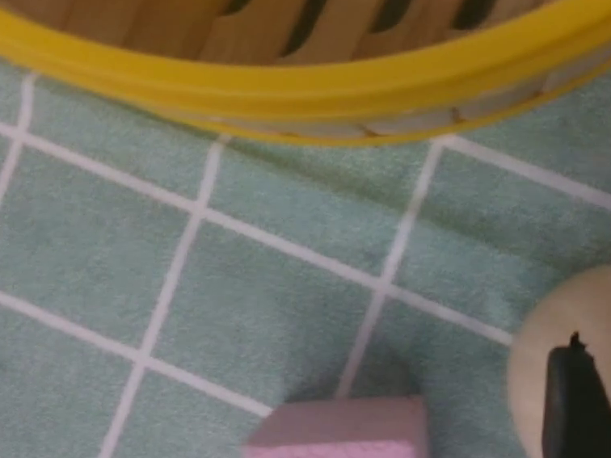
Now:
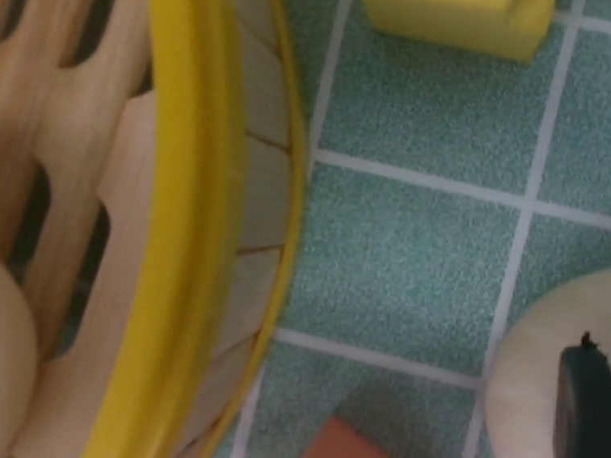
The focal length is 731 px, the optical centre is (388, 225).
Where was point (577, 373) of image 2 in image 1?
on the gripper
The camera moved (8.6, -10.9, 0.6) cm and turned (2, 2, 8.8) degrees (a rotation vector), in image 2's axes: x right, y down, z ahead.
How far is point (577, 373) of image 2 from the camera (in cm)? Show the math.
In image 1: it moves with the camera, so can't triangulate
Depth by eye ≈ 10.2 cm
